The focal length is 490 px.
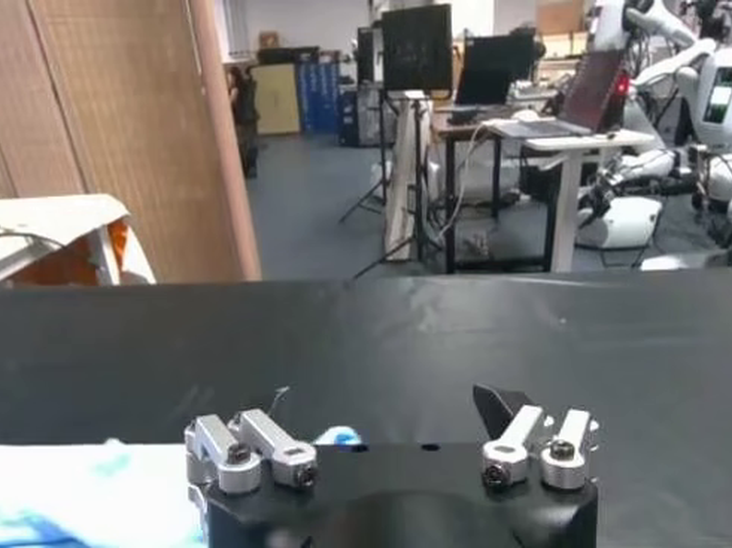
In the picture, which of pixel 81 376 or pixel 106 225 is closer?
pixel 81 376

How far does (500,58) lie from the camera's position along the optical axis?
3.620 metres

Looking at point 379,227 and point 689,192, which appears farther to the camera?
point 379,227

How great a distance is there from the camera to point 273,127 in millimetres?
6860

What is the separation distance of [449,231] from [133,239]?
4.722 feet

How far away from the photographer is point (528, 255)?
9.131 feet

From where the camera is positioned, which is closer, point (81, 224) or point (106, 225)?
point (81, 224)

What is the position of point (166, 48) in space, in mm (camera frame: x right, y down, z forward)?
(-720, -813, 1759)

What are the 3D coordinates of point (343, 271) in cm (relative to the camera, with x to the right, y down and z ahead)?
(-12.7, -1.2, 279.0)

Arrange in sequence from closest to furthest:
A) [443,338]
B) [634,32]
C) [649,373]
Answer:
[649,373]
[443,338]
[634,32]

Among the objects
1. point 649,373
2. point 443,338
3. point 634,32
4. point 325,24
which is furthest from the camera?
point 325,24

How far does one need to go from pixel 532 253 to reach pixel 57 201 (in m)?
2.373

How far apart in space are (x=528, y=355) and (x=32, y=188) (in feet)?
7.212

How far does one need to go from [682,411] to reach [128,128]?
192.0 cm

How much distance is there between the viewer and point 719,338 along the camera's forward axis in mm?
478

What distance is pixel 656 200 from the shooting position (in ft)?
9.331

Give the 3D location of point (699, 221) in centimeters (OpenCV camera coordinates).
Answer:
(209.6, -33.1, 308.0)

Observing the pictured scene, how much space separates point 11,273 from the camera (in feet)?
3.089

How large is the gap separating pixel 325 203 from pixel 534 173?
166.1 cm

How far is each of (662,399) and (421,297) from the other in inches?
10.77

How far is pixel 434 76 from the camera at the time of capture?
2048 mm

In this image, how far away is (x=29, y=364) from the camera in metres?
0.514

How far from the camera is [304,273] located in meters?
2.809
